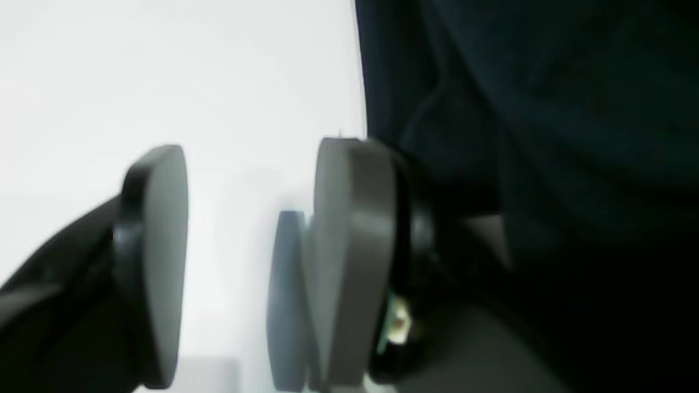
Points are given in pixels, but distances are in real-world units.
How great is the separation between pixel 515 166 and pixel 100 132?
118mm

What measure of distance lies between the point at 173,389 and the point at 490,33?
5.40 inches

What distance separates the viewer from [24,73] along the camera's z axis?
150mm

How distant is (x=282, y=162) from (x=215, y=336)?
0.054 meters

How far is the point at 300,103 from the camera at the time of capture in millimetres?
171

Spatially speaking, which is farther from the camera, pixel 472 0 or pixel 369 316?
pixel 472 0

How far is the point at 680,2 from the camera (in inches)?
7.90

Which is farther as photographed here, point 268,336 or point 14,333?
point 268,336

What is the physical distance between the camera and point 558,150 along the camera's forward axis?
0.169 m

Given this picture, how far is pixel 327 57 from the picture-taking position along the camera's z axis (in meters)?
0.176

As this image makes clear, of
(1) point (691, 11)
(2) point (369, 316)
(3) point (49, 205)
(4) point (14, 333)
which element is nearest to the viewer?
(4) point (14, 333)

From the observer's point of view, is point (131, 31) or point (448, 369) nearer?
point (448, 369)

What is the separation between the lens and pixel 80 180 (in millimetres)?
149

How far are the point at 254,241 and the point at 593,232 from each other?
9.4 centimetres

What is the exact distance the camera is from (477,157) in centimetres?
16.6

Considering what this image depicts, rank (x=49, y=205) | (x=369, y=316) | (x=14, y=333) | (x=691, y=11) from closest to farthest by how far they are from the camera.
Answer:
(x=14, y=333)
(x=369, y=316)
(x=49, y=205)
(x=691, y=11)

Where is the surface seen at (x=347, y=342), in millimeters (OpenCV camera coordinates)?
(0, 23, 88)

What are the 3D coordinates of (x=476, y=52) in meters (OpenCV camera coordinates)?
(0.036, -0.042, 0.174)

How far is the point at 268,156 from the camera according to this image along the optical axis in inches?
6.49

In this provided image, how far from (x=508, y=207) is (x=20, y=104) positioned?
14.0 cm

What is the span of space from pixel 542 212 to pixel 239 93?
3.64 inches

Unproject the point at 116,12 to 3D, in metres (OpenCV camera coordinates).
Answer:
(-0.069, -0.054, 0.161)

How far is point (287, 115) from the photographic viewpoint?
6.65 inches
